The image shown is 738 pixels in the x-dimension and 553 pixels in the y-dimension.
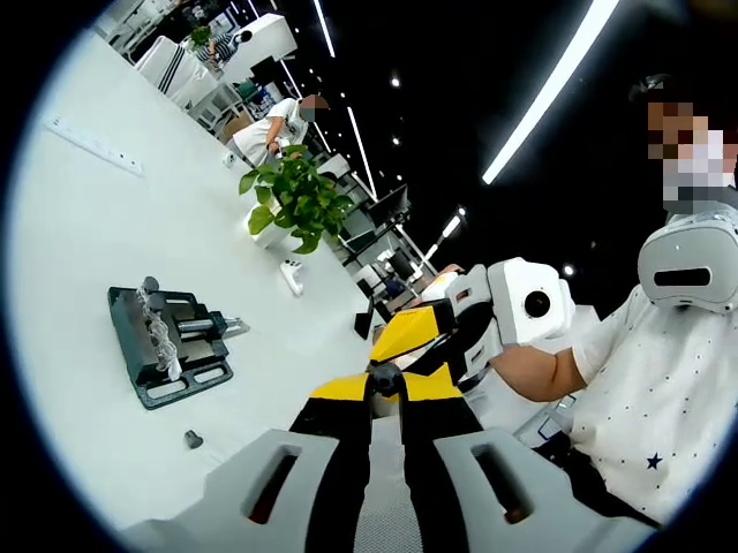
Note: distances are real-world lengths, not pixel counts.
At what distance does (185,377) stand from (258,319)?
0.214m

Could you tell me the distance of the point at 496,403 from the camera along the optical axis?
1.657 meters

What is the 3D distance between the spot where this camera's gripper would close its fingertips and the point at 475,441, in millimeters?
68

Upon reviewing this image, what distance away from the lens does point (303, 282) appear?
27.73 inches

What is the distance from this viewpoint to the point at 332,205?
619 millimetres

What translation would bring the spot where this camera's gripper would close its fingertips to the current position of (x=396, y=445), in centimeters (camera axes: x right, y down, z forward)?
(2.1, 18.9, 15.9)

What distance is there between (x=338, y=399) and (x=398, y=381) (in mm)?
35

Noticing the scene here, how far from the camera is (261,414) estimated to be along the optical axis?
0.230m

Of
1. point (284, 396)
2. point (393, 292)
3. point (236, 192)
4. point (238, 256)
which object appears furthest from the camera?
point (393, 292)

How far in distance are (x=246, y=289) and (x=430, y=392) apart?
0.410 m

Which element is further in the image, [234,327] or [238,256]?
[238,256]

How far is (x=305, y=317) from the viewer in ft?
1.809

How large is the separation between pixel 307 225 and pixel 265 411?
451 mm

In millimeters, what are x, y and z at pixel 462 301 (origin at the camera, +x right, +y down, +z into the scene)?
(62, 23, 169)

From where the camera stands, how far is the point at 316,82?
140.61 inches

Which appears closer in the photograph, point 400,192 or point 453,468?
point 453,468

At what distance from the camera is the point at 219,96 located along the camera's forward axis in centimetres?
156.6

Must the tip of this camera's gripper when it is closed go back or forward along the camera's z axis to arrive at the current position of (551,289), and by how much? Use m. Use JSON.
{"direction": "forward", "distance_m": 0.040}

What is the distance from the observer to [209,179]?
0.507 metres

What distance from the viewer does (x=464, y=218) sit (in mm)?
3542

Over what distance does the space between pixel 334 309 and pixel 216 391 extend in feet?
2.001

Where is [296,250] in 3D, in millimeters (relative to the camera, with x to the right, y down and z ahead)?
(-224, -53, 634)

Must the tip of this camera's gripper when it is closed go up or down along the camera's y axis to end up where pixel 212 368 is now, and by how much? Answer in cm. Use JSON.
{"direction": "down", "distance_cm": 5.2}

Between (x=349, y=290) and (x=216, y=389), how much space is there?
1.029 m

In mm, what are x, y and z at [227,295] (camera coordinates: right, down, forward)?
(-244, 42, 335)

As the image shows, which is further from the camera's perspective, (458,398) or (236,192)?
(236,192)

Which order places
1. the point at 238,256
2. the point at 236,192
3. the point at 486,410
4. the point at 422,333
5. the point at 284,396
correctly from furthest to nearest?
the point at 486,410
the point at 236,192
the point at 238,256
the point at 284,396
the point at 422,333
